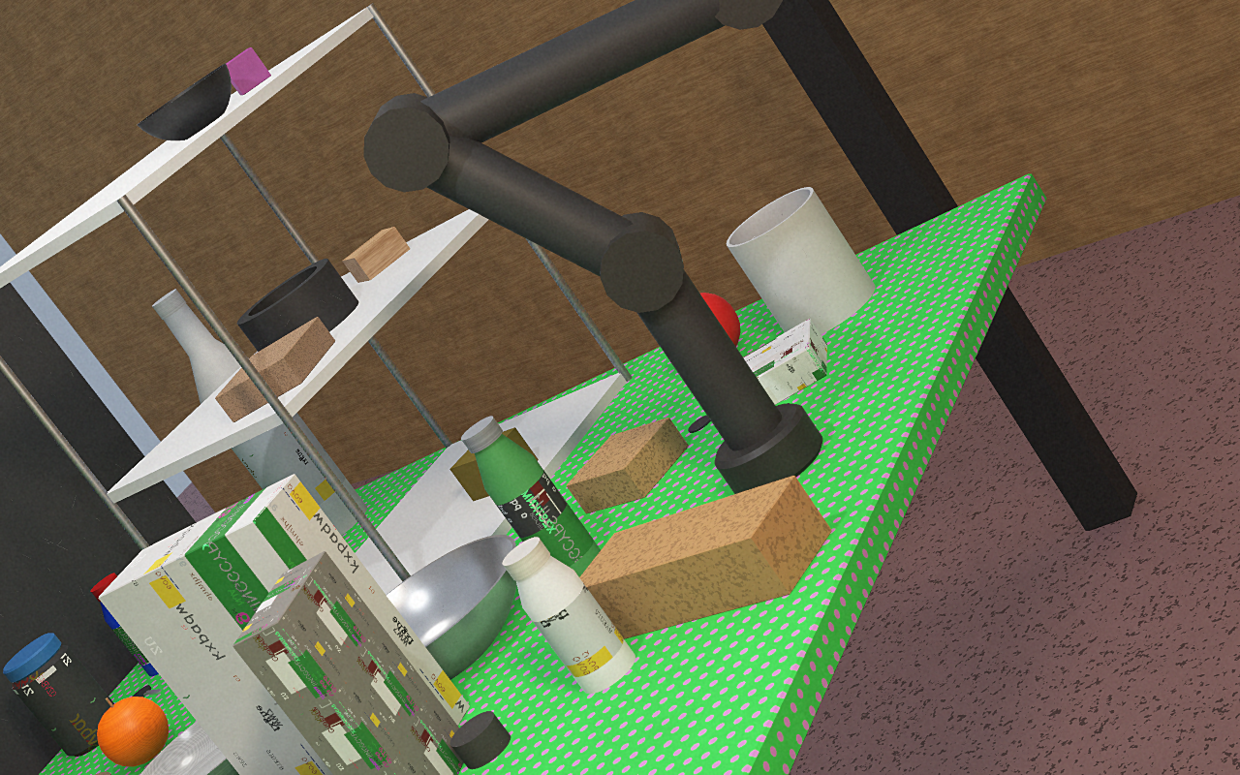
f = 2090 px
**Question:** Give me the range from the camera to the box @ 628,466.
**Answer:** 1.69 m

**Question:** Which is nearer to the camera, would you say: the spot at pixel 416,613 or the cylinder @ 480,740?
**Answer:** the cylinder @ 480,740

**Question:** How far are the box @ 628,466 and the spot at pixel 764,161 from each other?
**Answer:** 3.08 m

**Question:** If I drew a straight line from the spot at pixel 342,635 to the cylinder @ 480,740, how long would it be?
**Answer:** 0.12 m

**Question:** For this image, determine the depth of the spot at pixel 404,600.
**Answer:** 1.71 m

